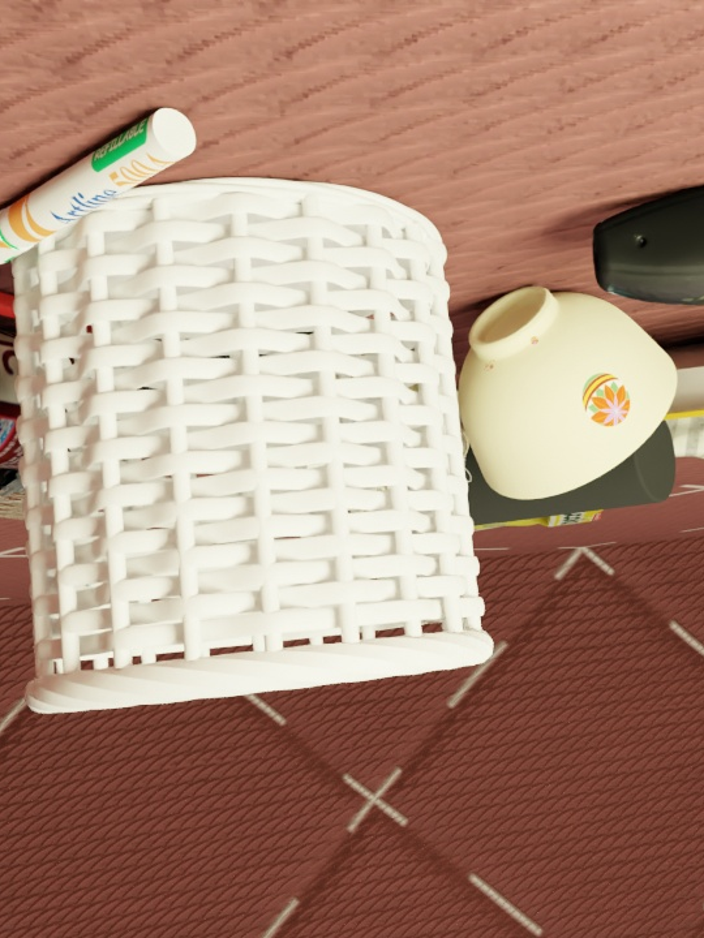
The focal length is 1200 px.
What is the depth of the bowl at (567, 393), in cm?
62.3
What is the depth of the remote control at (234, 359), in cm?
67.6
